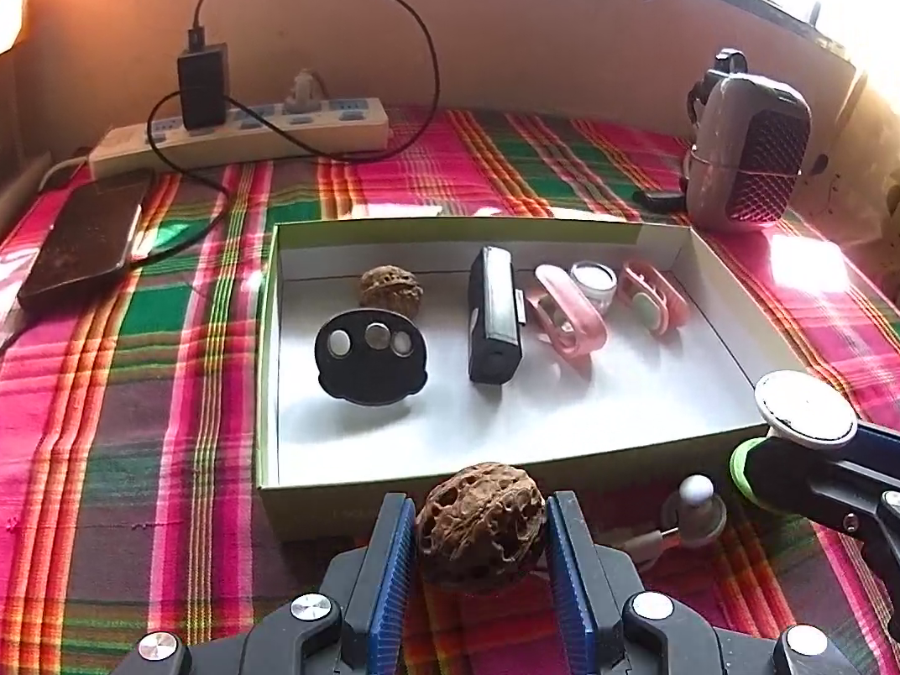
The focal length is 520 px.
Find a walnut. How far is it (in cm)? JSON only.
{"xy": [479, 526], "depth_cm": 10.4}
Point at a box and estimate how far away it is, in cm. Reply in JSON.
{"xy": [652, 409], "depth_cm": 23.1}
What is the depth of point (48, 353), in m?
0.196
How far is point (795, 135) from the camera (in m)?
0.324
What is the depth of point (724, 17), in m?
0.452
